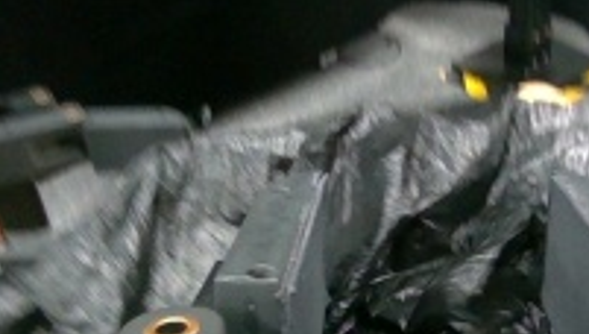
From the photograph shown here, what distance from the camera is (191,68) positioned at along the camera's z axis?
1411mm

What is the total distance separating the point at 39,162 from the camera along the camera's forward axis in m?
0.252

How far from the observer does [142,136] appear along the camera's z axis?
0.825ft

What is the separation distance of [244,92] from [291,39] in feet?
0.539

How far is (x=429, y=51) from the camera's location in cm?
176.7

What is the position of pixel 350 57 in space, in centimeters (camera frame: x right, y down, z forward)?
(14.9, -28.4, 165.0)

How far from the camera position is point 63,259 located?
0.605 ft

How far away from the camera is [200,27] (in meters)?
1.375

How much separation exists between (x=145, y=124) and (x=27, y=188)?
53 millimetres

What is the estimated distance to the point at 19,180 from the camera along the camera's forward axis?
0.253 metres

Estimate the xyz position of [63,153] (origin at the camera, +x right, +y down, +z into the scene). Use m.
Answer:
(-0.086, -0.005, 0.254)

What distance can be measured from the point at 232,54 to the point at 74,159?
47.79 inches

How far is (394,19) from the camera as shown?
1.692 meters

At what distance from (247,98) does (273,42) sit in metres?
0.144

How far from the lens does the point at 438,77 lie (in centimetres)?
168.1

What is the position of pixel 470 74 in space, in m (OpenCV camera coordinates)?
(0.477, -0.250, 1.680)
